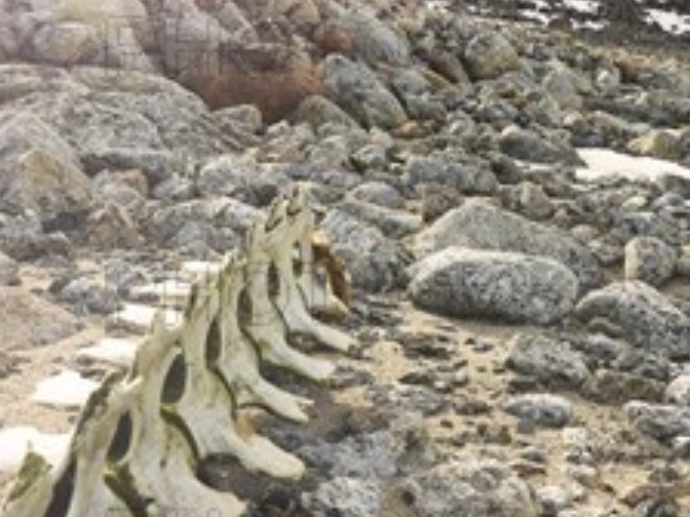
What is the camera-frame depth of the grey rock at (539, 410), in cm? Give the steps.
Edge pixels: (503, 408), (574, 412)
Actual size across the view ≈ 27.1 cm
Size in pixels = √((574 − 503)² + (412 − 408)²) = 71 px
Focal length ≈ 1060 px
Distance from the camera = focal length × actual size ÷ size in pixels = 1060 × 27.1 ÷ 71 = 404.6 cm
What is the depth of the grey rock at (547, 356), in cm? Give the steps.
Edge pixels: (505, 354), (590, 377)
Actual size across the view ≈ 37.0 cm
Size in pixels = √((590 − 505)² + (377 − 354)²) = 88 px
Distance from the camera = focal length × actual size ÷ size in pixels = 1060 × 37.0 ÷ 88 = 445.7 cm
